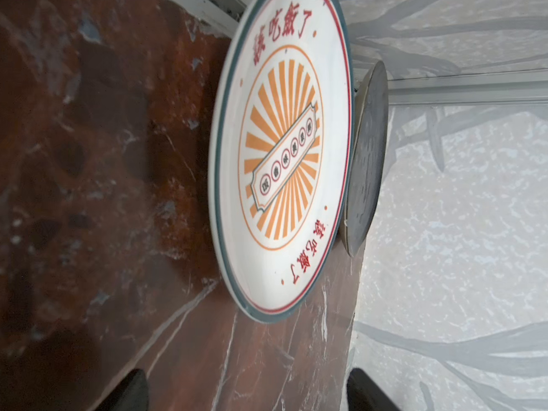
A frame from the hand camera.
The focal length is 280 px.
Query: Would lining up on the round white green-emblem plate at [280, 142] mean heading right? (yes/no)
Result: Yes.
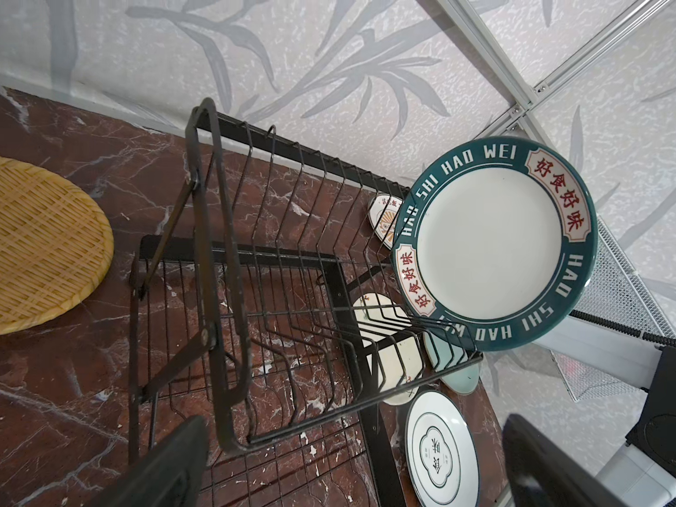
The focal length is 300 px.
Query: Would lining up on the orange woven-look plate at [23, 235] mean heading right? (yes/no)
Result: No.
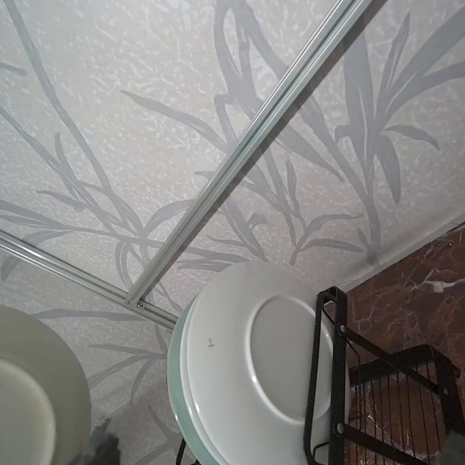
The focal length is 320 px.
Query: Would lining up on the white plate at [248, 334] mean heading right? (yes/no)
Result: No.
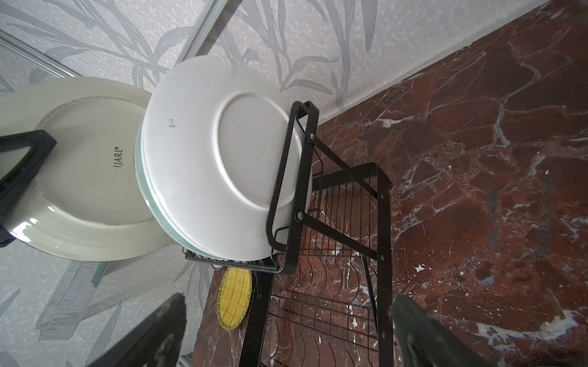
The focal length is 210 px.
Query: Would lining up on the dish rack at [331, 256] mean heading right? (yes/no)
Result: Yes.
